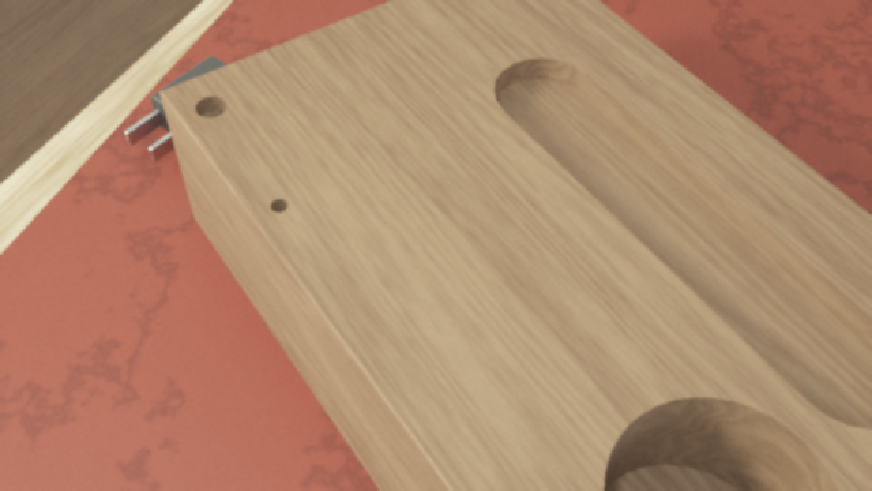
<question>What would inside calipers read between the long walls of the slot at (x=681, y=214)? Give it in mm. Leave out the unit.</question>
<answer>31</answer>
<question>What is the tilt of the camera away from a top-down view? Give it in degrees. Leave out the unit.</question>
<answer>39</answer>
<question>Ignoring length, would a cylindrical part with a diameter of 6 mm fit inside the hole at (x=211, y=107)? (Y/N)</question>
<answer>Y</answer>
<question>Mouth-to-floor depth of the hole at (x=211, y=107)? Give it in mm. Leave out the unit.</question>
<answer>6</answer>
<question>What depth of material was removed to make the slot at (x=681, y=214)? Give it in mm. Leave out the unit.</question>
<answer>8</answer>
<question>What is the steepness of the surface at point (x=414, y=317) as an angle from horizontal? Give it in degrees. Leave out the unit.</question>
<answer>0</answer>
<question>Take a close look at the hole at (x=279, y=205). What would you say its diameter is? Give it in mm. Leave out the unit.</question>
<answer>5</answer>
